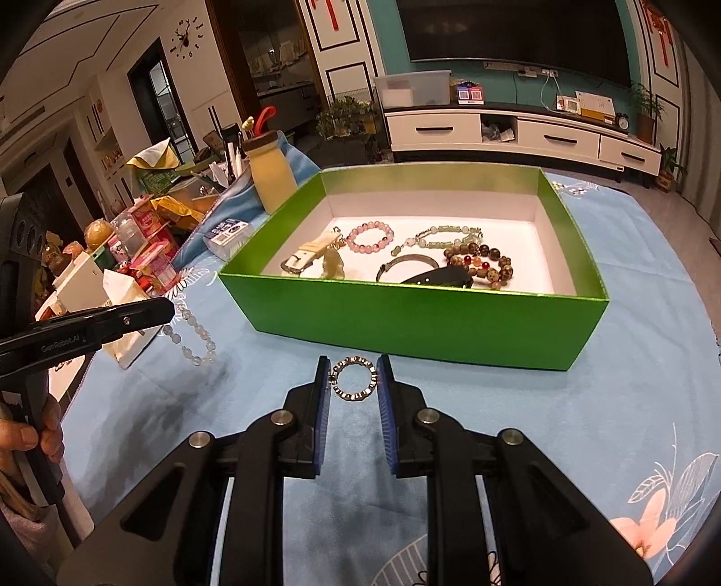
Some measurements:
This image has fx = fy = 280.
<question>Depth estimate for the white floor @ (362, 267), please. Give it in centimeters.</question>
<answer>28.6 centimeters.</answer>
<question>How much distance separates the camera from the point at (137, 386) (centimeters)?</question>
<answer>22.7 centimeters.</answer>
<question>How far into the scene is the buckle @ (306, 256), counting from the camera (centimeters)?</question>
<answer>21.7 centimeters.</answer>
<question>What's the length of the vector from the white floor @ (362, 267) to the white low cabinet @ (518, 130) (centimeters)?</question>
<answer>167.8 centimeters.</answer>
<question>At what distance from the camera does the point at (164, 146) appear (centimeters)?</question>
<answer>49.6 centimeters.</answer>
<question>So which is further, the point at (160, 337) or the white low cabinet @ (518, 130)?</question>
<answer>The white low cabinet @ (518, 130).</answer>
